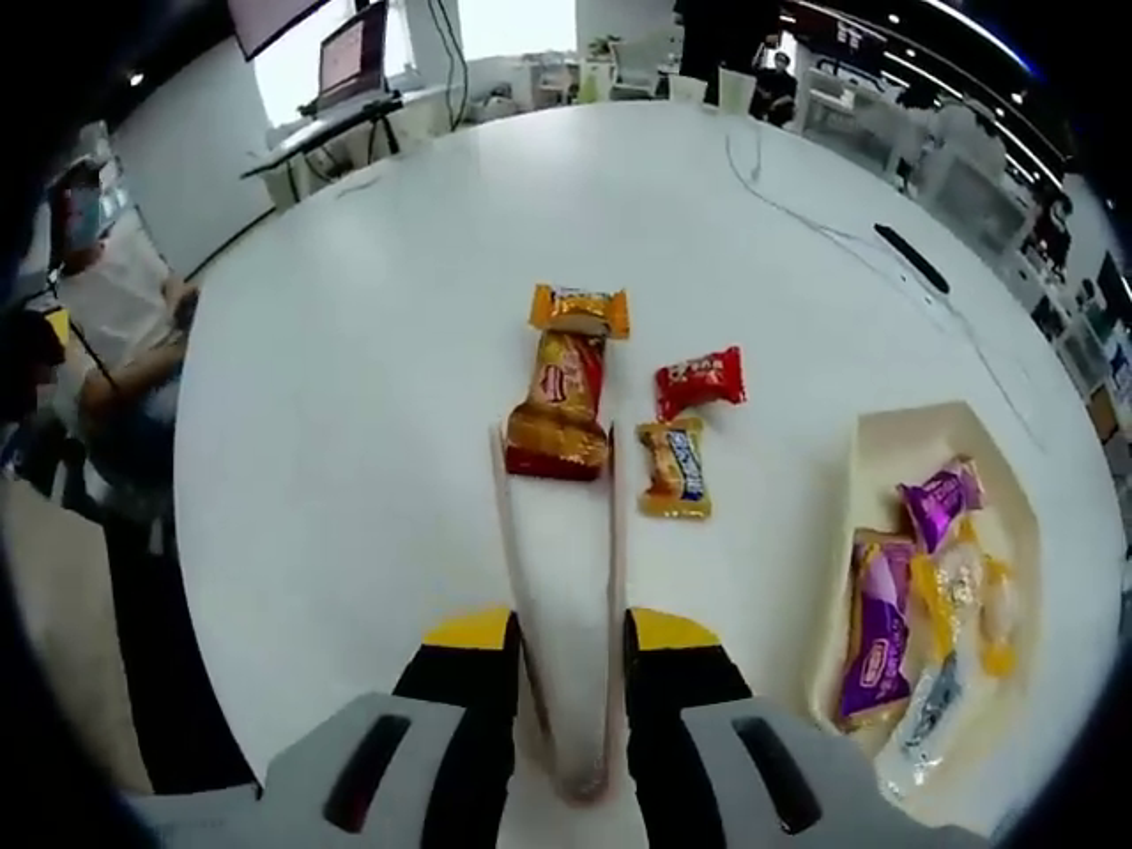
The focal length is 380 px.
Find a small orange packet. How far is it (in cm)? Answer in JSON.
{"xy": [579, 310], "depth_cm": 15.7}
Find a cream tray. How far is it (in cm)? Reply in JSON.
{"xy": [876, 464], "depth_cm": 13.7}
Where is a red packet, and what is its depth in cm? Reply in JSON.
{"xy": [701, 381], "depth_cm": 16.1}
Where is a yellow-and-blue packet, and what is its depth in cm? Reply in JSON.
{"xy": [676, 467], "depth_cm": 15.5}
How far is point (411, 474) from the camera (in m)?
0.175
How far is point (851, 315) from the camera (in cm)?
21.0
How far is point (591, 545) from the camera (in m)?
0.148
